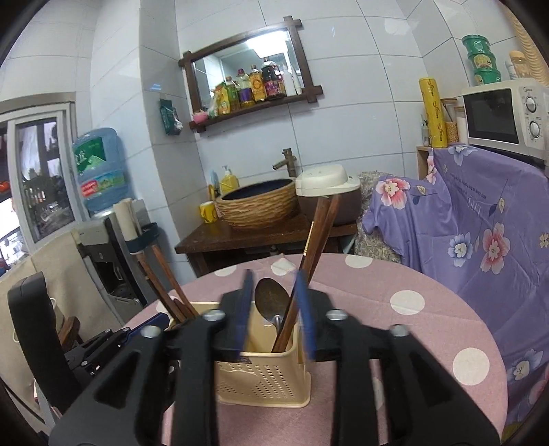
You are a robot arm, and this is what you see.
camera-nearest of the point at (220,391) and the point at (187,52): the point at (220,391)
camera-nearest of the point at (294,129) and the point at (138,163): the point at (138,163)
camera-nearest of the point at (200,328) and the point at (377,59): the point at (200,328)
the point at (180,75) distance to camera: 99 cm
